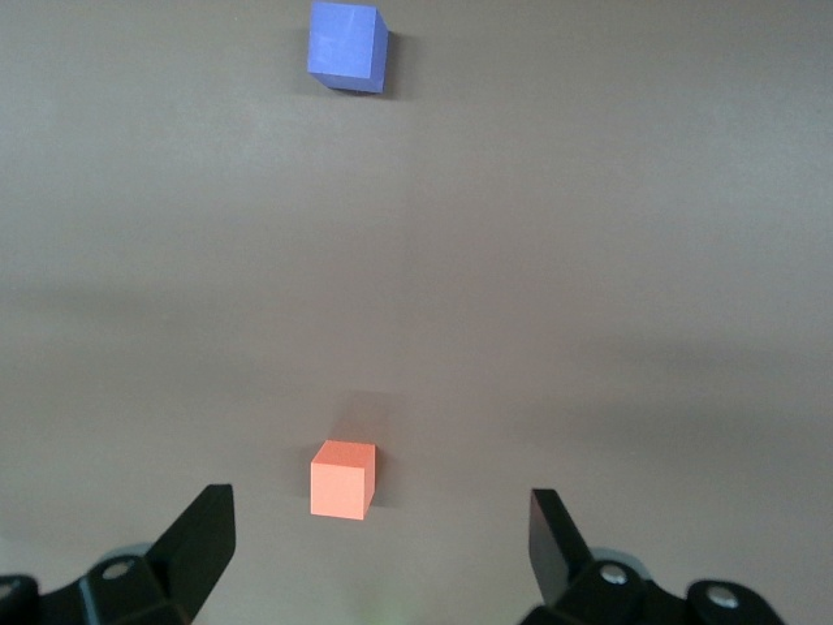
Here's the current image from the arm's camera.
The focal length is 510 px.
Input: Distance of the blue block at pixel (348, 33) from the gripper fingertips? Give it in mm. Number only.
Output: 424
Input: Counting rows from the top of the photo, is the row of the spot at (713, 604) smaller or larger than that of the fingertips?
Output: larger
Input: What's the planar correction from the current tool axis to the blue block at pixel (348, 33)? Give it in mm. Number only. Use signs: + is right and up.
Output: -50, 276
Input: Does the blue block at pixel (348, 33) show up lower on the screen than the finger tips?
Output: no
